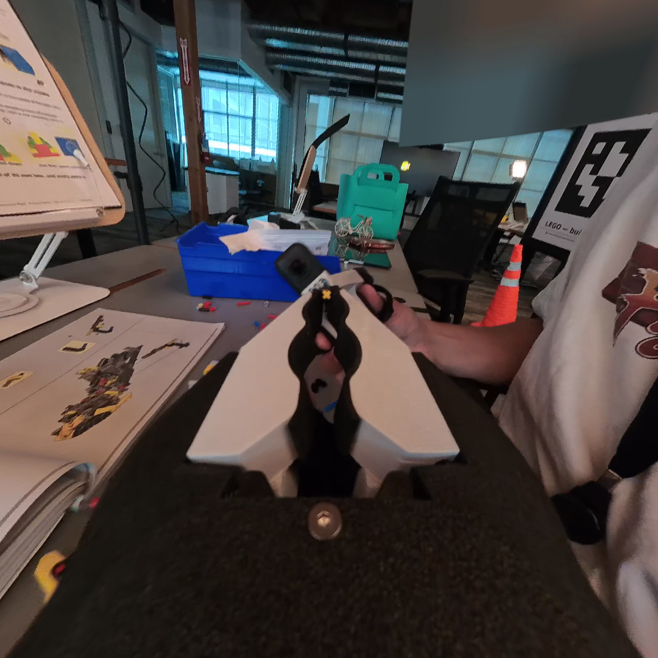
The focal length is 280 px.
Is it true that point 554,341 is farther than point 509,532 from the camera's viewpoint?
Yes

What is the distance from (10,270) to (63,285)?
247.6cm

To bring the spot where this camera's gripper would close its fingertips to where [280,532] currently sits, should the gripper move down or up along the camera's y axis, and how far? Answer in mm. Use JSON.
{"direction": "down", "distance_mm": 50}

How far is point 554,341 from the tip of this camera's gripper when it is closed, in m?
0.24

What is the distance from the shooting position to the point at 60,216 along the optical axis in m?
0.35

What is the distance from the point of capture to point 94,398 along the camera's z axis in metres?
0.27

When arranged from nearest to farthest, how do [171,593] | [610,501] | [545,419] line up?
[171,593] < [610,501] < [545,419]

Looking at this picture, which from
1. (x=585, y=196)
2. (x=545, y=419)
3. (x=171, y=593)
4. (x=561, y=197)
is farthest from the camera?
(x=561, y=197)

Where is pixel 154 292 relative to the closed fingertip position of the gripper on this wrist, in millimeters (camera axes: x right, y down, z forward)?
(-320, -53, 354)

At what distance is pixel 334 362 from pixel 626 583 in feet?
0.77

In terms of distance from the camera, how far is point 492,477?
60 mm

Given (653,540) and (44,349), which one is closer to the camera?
(653,540)

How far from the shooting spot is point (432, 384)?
84 millimetres

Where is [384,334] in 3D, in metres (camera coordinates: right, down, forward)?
(0.021, 0.002, 0.105)

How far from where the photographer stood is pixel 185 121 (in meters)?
3.65

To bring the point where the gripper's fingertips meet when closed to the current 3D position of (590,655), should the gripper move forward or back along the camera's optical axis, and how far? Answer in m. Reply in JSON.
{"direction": "back", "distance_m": 0.116}

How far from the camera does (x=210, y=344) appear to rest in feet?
1.25

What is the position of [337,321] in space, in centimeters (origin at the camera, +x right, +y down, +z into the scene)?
(0.4, -0.3, 12.4)

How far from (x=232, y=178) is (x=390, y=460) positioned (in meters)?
5.92

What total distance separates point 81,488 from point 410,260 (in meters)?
1.43

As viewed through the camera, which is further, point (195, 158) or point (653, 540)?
point (195, 158)

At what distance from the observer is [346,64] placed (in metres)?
4.88

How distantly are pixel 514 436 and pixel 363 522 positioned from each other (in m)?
0.34

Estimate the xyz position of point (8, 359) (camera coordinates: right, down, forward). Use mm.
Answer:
(-351, 34, 303)

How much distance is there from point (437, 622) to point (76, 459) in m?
0.28

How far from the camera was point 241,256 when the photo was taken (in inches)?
18.91

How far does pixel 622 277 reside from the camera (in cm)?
23.0
